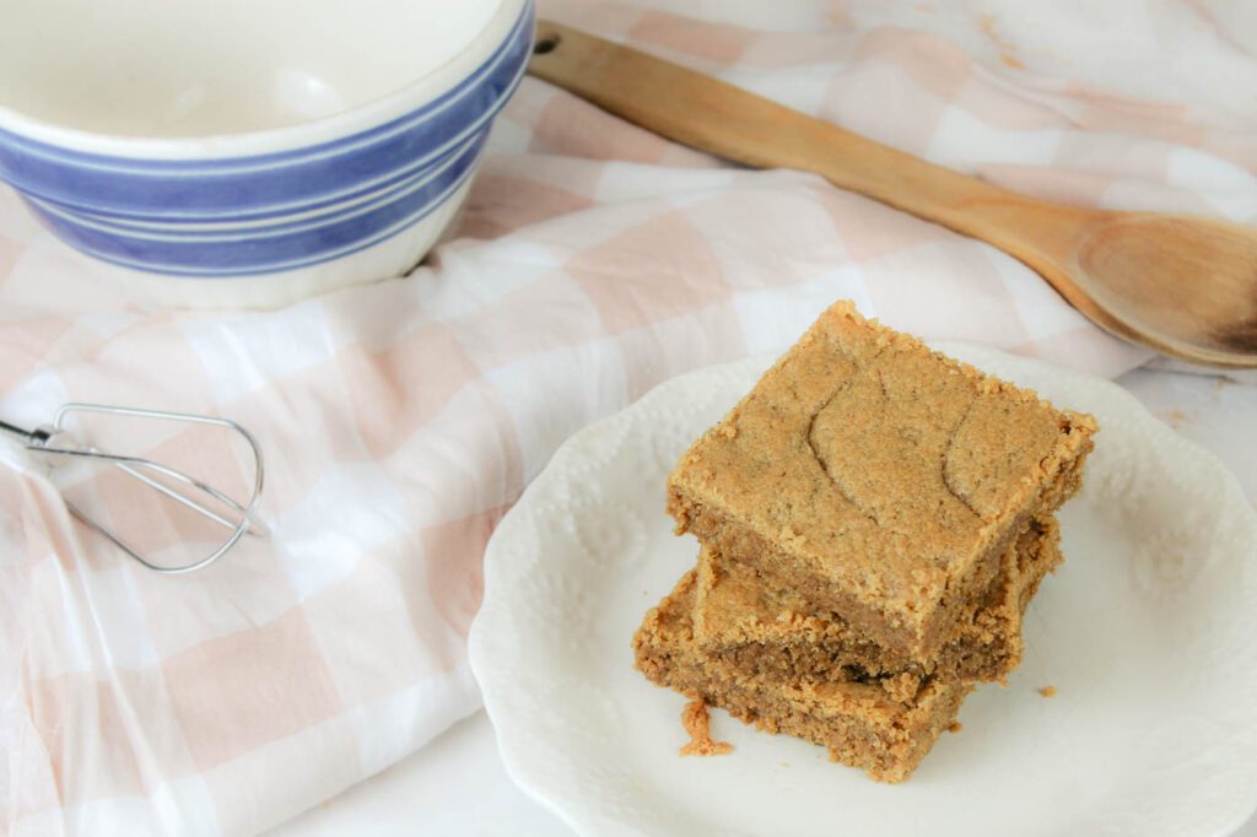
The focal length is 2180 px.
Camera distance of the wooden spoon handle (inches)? The depth is 21.5 in.
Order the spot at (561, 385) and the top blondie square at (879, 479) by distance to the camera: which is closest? the top blondie square at (879, 479)
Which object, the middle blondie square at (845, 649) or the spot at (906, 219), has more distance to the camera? Probably the spot at (906, 219).
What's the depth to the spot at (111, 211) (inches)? Its depth is about 17.8 in.
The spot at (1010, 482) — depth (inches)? The camera is 16.1 in from the spot at (1010, 482).
